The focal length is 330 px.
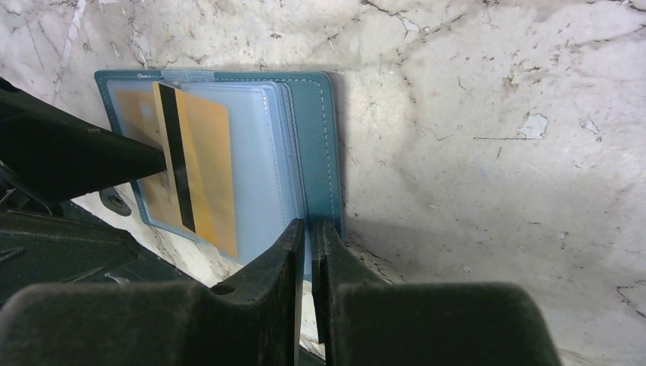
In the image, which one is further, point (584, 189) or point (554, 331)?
point (554, 331)

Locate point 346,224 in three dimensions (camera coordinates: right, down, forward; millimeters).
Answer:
(9, 18, 149)

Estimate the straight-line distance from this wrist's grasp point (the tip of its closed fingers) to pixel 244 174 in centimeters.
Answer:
3.9

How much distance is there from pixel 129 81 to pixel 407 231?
16.4 centimetres

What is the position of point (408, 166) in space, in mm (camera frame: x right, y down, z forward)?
(31, -7, 123)

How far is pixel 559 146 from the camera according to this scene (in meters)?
0.10

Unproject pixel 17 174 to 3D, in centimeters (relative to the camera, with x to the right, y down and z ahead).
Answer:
(-16.0, -0.5, 17.0)

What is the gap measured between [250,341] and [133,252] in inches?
4.13

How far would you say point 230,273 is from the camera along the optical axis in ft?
0.70

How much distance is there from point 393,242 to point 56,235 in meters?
0.13

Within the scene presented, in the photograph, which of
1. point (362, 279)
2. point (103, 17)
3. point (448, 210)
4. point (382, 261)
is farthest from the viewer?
point (103, 17)

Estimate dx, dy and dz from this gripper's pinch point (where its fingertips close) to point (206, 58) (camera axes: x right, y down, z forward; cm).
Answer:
(-4.8, -7.7, 0.3)

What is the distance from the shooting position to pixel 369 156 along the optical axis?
0.13 m

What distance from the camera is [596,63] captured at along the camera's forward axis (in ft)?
0.28

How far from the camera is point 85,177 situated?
0.587ft

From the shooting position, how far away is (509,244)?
116mm

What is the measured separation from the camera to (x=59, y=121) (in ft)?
0.53

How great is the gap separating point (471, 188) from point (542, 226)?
25 mm

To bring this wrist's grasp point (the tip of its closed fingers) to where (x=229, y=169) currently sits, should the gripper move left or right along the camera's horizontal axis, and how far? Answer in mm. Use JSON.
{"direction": "left", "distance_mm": 39}

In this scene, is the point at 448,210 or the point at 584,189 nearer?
the point at 584,189

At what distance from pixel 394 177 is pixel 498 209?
0.123ft

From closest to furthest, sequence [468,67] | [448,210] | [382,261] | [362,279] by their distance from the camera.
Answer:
[362,279] < [468,67] < [448,210] < [382,261]

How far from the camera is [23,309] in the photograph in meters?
0.03

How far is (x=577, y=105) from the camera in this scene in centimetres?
9.1

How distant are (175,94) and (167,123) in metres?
0.02

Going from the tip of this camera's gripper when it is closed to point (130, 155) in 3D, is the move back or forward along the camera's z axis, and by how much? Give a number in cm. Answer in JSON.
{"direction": "forward", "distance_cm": 2.8}

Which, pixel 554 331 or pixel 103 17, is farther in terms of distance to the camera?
pixel 103 17
